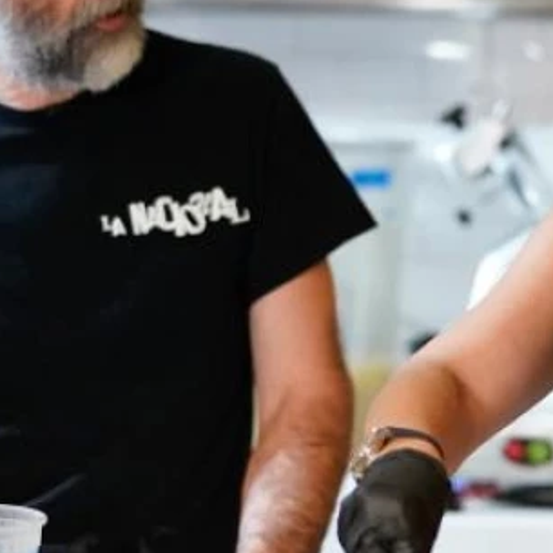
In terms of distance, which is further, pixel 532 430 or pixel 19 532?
pixel 532 430

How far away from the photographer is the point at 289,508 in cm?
263

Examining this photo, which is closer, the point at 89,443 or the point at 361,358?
the point at 89,443

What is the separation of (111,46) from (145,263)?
230mm

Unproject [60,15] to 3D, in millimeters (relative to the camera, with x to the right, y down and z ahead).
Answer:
(-224, -271, 2650)

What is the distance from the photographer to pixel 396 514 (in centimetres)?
212

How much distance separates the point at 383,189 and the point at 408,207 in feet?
0.61

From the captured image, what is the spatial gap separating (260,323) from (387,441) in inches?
17.9

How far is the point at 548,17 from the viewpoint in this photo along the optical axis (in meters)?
4.18

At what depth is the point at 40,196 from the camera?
2684 millimetres

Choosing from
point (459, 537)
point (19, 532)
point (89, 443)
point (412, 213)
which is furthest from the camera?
point (412, 213)

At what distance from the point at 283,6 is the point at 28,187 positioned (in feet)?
4.38

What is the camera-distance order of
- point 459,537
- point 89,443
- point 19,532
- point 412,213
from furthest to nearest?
point 412,213 > point 459,537 > point 89,443 > point 19,532

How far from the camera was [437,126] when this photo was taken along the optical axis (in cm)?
425

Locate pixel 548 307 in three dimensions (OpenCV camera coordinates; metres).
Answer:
(0.26, 0.03, 2.47)

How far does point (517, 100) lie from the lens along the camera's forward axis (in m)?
4.26

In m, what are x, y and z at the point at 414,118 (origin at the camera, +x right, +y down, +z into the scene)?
(0.23, -0.26, 4.26)

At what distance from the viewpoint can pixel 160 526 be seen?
2670 millimetres

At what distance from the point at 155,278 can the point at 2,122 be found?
24 cm

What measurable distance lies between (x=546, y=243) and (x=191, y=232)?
1.30 ft

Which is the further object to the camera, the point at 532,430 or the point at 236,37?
the point at 236,37

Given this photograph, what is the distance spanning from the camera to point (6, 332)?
8.75 feet

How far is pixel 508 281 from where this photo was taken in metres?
2.51
